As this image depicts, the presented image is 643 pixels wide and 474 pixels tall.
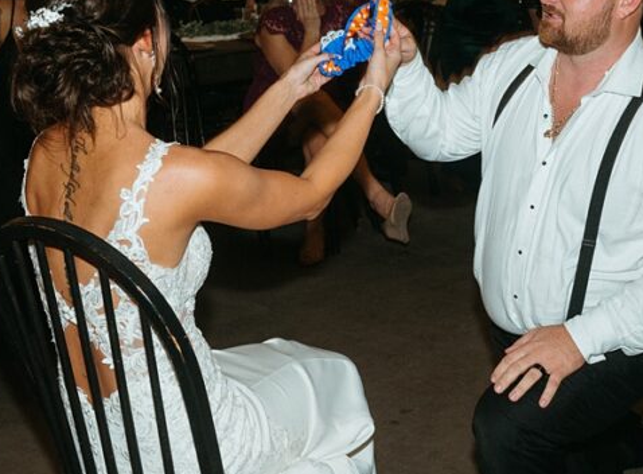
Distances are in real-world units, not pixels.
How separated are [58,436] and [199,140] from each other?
2.76m

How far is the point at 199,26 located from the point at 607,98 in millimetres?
3958

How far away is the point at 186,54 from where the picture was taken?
481cm

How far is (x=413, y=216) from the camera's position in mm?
5446

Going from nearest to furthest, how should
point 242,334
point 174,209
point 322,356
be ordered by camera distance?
point 174,209, point 322,356, point 242,334

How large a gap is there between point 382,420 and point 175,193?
1616mm

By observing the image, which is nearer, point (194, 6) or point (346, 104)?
point (346, 104)

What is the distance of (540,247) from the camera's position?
7.55ft

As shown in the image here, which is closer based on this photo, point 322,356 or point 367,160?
point 322,356

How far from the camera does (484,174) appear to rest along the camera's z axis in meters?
2.49

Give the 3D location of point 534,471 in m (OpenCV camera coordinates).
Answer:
(0.37, 0.40, 2.14)

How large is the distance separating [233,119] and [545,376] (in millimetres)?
4087

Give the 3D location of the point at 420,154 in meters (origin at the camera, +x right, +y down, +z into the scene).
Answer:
(0.21, -0.17, 2.62)

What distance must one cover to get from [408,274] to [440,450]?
153 centimetres

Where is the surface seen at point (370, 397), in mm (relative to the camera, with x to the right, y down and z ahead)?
(139, 453, 3537)

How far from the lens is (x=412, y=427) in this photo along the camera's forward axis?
331 centimetres

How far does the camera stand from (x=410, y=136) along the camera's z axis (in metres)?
2.52

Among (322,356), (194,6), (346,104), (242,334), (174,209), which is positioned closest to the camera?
(174,209)

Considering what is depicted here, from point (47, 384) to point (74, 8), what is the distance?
572 mm

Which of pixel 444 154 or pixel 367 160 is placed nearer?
pixel 444 154

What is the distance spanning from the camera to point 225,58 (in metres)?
5.45

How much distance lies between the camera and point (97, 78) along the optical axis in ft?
6.32

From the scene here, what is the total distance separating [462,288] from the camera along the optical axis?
446cm
